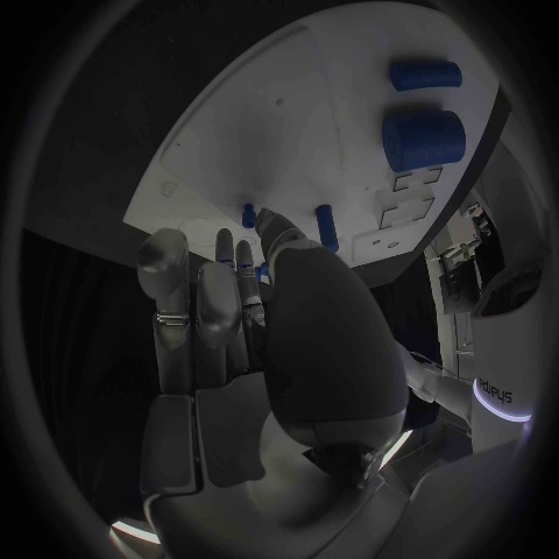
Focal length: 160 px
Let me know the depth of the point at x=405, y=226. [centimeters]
19.5 centimetres
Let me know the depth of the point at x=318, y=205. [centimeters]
14.7 centimetres
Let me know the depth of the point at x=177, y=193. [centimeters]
12.9 centimetres
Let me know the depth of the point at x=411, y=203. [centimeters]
13.7 centimetres
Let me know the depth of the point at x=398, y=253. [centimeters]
31.1 centimetres
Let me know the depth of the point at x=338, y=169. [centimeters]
10.9 centimetres
